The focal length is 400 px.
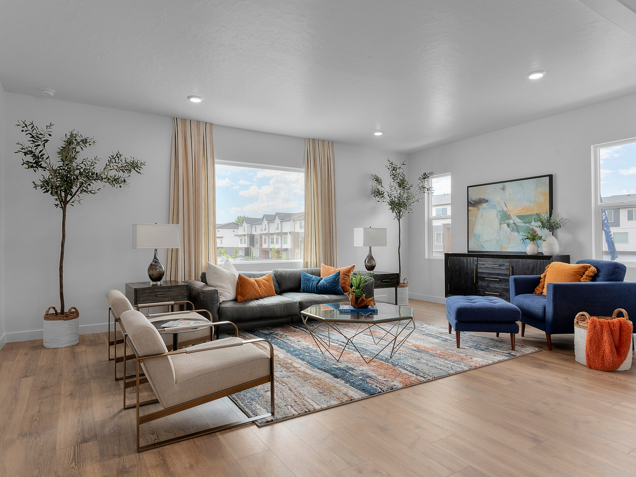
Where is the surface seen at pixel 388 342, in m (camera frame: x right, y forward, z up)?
(0.79, 4.37, -1.15)

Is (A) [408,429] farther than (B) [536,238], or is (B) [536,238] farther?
(B) [536,238]

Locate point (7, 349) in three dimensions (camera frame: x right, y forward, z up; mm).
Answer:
(-3347, 4309, -1198)

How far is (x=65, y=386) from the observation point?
322cm

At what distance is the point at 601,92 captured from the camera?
182 inches

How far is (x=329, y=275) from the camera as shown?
234 inches

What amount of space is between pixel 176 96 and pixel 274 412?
379cm

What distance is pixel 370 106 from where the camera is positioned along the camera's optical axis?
509 centimetres

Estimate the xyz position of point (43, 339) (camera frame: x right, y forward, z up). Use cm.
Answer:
(-320, 464, -118)

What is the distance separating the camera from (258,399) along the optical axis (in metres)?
2.87

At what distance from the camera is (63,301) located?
457cm

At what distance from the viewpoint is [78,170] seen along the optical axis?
15.2 ft

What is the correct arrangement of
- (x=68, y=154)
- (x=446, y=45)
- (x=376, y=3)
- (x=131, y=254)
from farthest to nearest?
1. (x=131, y=254)
2. (x=68, y=154)
3. (x=446, y=45)
4. (x=376, y=3)

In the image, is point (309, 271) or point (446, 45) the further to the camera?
point (309, 271)

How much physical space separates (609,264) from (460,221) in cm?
289

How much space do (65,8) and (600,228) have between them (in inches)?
242

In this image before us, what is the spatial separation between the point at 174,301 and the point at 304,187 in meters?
3.04

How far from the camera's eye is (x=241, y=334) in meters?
4.87

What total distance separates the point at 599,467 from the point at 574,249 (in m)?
4.03

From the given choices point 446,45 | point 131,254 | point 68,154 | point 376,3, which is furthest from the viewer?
point 131,254

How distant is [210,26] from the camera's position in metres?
3.18

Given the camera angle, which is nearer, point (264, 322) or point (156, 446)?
point (156, 446)

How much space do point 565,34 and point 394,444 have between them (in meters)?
3.48
